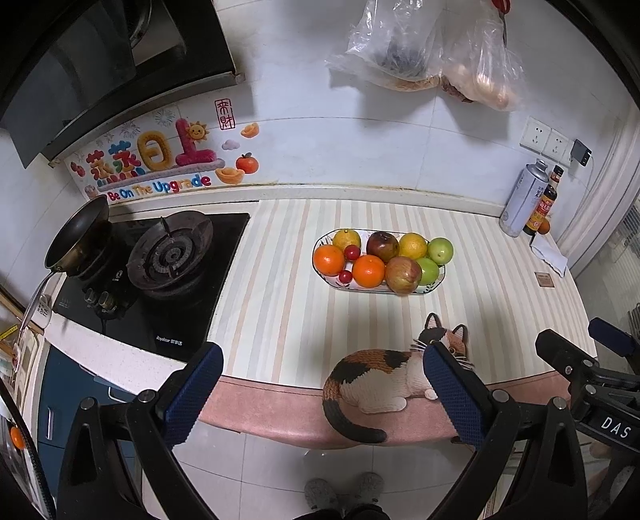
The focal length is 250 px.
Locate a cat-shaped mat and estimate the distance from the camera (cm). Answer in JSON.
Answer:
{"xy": [383, 376], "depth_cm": 37.3}

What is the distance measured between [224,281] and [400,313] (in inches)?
14.40

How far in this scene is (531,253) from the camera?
519mm

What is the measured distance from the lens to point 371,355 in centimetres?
39.7

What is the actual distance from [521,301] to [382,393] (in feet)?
1.331

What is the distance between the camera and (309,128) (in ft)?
1.599

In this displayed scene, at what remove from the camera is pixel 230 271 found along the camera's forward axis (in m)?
0.511

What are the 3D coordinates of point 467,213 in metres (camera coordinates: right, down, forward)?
(0.422, -0.168, 0.609)

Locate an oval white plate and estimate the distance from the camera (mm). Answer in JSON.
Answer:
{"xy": [433, 285], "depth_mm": 449}

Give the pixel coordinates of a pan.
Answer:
[78,232]

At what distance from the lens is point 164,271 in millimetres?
484

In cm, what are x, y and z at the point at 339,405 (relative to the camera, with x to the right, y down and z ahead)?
(2.9, 21.2, 34.8)

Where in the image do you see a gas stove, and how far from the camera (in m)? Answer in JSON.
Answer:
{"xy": [168, 256], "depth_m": 0.520}

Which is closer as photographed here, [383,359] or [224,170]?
[383,359]

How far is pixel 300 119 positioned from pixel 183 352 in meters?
0.542

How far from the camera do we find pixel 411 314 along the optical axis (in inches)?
17.27

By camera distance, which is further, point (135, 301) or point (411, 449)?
point (411, 449)

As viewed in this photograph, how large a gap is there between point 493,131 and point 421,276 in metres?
0.418

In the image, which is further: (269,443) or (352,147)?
(269,443)

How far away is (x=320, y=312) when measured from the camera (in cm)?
44.9

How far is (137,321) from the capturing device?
430mm
